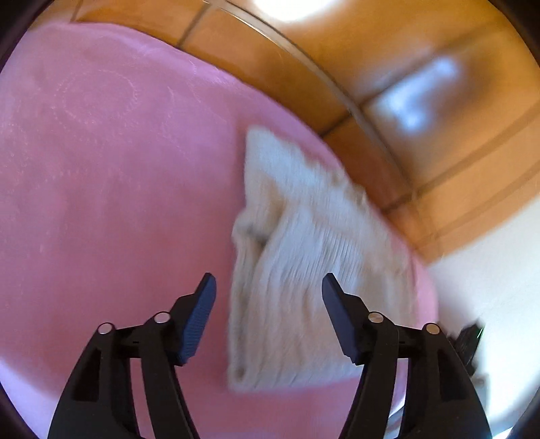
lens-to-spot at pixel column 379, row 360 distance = 50 millimeters
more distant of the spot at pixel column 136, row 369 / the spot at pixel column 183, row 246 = the spot at pixel column 183, row 246
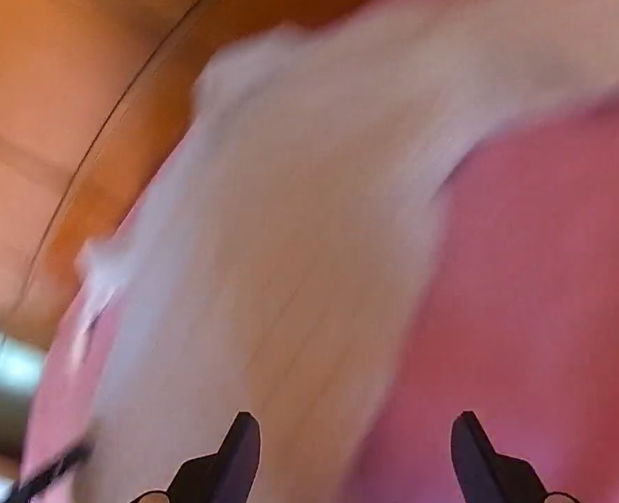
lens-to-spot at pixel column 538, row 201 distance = 158 millimeters
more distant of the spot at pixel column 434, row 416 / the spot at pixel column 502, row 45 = the spot at pixel column 502, row 45
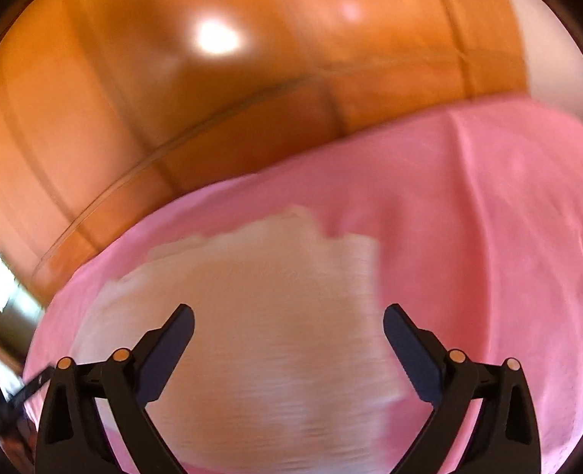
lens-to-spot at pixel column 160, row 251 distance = 340 millimeters
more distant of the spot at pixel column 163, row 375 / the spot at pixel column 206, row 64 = the spot at pixel column 206, row 64
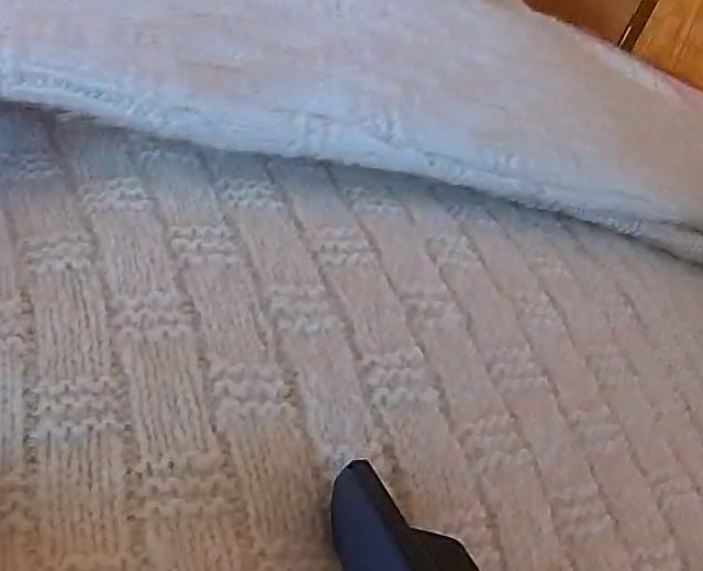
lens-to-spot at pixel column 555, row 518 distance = 134 millimeters
